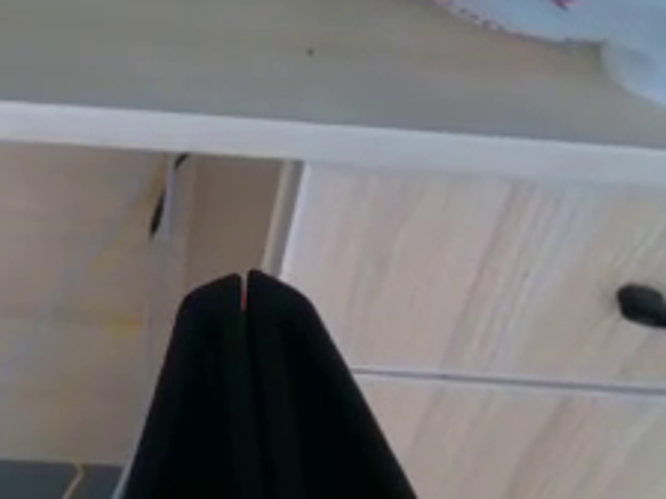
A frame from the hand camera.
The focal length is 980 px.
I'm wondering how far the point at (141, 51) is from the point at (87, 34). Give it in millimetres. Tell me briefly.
The point at (141, 51) lies at a distance from the point at (87, 34) of about 25 millimetres.
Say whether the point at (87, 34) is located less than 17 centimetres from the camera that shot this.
no
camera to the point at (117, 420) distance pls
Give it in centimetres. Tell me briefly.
The point at (117, 420) has a depth from the camera of 124.8 centimetres.
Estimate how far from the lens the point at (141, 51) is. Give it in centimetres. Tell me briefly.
The point at (141, 51) appears at a camera distance of 41.5 centimetres.
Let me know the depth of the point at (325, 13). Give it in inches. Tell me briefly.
In camera coordinates, the point at (325, 13) has a depth of 18.2 inches.
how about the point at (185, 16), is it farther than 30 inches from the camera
no
